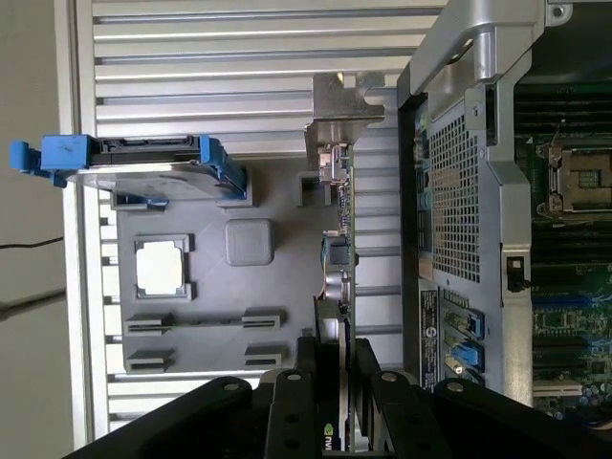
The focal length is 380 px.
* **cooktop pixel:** Not in view.
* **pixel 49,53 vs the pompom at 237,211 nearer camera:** Not visible.
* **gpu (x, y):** 338,239
